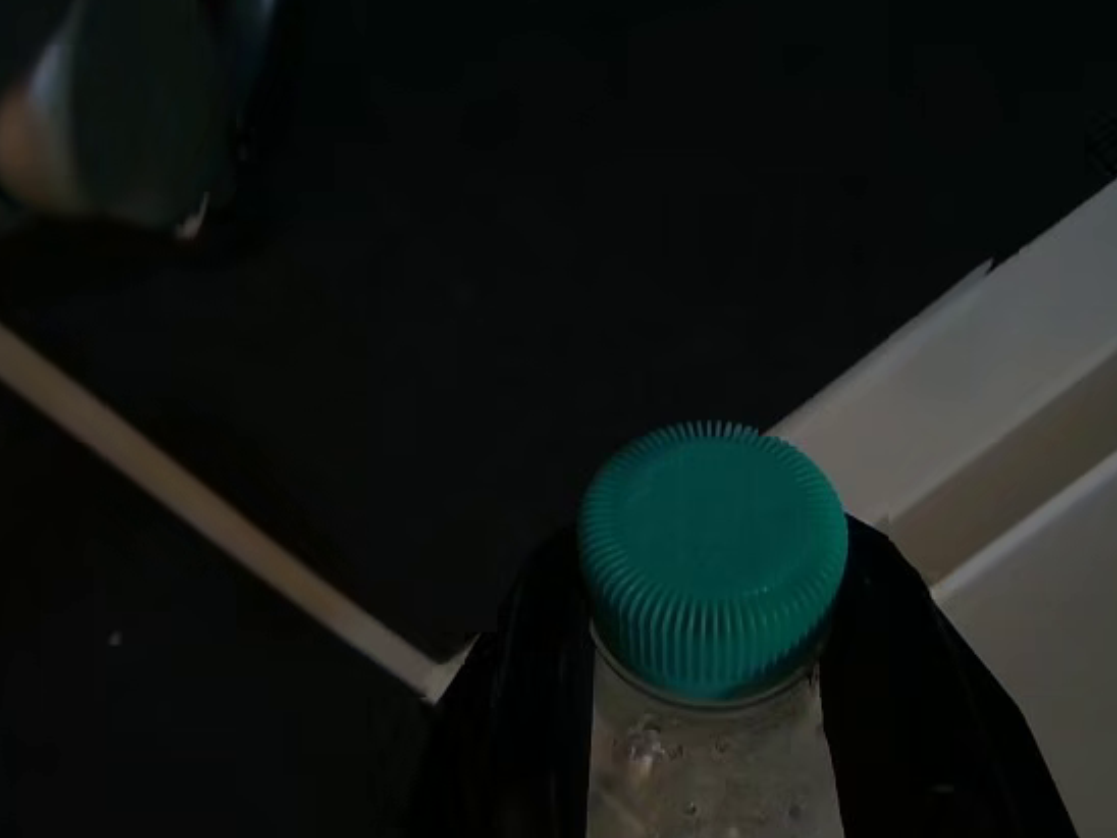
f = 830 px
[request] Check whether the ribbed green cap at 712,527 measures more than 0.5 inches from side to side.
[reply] yep
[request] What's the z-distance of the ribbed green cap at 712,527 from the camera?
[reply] 8.6 centimetres
